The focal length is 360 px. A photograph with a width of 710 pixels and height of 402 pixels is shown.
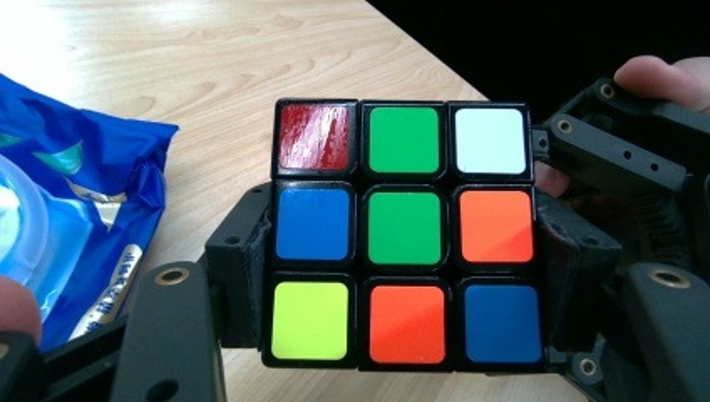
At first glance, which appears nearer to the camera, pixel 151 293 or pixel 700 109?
pixel 151 293

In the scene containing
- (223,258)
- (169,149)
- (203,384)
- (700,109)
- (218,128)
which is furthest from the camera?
(218,128)

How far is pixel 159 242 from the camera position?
7.46 inches

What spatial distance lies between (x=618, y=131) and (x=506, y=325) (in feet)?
0.34

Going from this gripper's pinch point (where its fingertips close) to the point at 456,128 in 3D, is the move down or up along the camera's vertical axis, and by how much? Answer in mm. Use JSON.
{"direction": "up", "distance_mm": 25}

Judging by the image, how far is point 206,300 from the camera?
6.3 cm

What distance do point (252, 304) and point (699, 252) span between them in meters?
0.14

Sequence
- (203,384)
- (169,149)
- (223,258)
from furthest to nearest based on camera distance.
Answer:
(169,149) > (223,258) > (203,384)

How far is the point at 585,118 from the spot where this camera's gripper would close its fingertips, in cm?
9.1

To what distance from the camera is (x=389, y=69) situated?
42.3 centimetres

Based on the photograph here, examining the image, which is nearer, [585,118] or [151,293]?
[151,293]

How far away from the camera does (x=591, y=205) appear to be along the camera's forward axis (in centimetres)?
16.7

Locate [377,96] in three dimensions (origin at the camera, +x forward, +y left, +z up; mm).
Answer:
(375, -26, 107)

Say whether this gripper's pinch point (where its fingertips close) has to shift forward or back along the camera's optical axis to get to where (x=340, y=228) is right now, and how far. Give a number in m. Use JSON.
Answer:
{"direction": "back", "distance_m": 0.027}

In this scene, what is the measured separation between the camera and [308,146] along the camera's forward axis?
0.297 feet

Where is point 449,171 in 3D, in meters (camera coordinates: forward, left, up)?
(0.088, -0.023, 0.007)

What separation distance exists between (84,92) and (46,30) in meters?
0.07

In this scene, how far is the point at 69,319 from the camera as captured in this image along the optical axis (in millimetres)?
129

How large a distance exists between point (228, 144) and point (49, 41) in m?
0.14

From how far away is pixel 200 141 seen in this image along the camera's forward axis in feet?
0.79

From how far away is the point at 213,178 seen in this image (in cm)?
22.8

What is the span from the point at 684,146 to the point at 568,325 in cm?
10.4

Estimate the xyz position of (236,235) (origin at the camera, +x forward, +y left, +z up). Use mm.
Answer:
(75, 24, -7)

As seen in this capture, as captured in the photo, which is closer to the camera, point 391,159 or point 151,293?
point 151,293

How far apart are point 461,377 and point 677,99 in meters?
0.17

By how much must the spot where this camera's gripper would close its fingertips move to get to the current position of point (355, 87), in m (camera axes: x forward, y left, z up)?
(0.255, 0.008, 0.120)

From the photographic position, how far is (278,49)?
1.162ft
